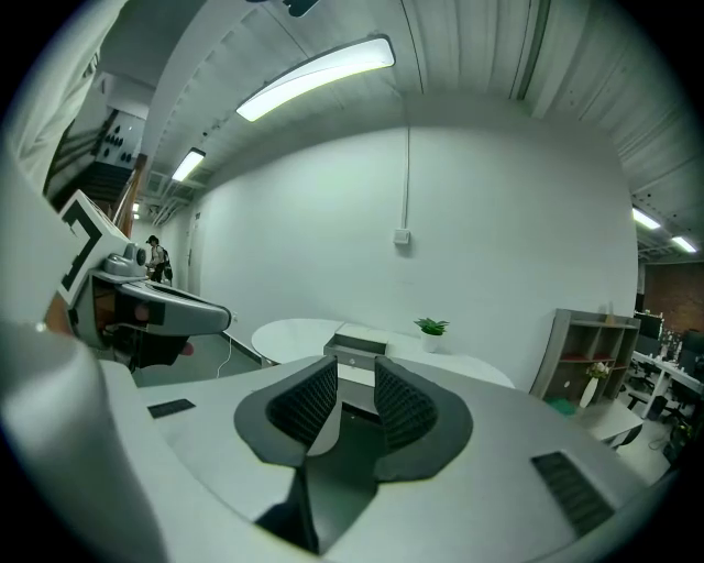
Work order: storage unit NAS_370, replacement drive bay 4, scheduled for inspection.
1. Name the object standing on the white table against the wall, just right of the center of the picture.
It is a small green plant in a white pot.
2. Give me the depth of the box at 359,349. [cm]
about 73.0cm
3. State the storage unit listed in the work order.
NAS_370
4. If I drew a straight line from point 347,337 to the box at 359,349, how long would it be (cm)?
about 7.9cm
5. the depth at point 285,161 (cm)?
about 138.5cm
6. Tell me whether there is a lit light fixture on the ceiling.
Yes, there are lit light fixtures on the ceiling.
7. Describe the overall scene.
This is a wide fisheye view of an indoor workspace with pale walls and a ribbed ceiling, seen past a gripper with two dark, textured fingers. White tables stand along the wall, with a low shelf unit and desks to the right. On the left there is a piece of pale equipment, with a person in the background.
